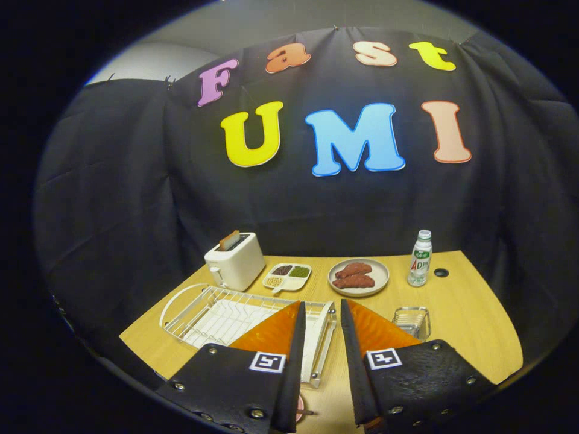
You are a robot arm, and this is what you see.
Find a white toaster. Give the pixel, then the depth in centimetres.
[235, 260], 62.2 cm
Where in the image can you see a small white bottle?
[420, 258]
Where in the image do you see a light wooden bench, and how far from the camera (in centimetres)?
[467, 307], 29.4 cm
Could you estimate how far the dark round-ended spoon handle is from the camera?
The camera can't see the dark round-ended spoon handle from here.
